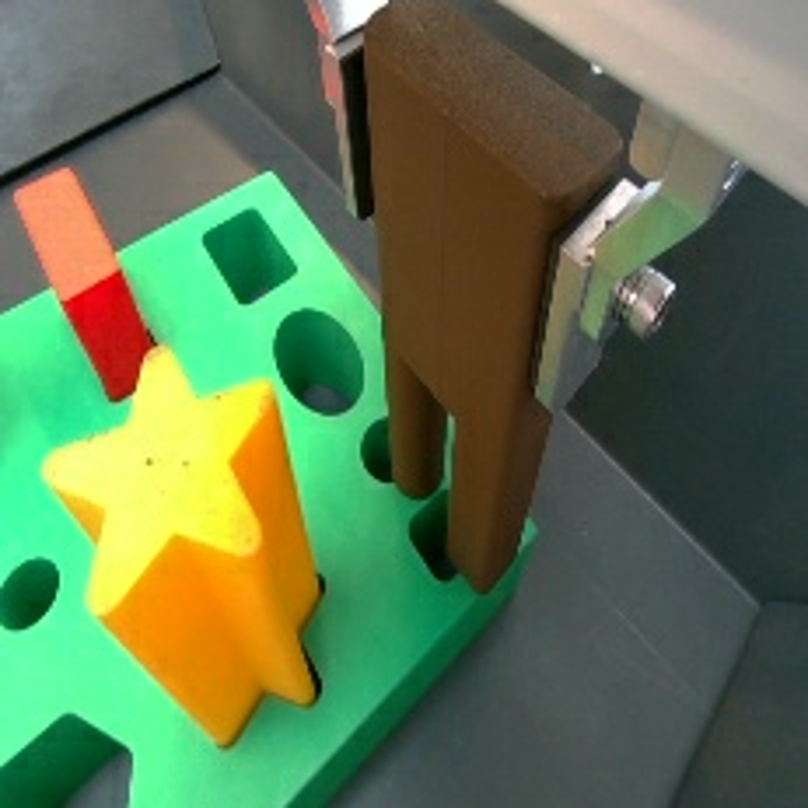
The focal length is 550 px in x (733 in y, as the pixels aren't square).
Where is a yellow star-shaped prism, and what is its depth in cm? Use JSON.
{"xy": [197, 526], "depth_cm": 12.1}
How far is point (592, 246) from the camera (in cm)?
10.7
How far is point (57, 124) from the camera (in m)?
0.399
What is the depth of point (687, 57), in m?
0.068
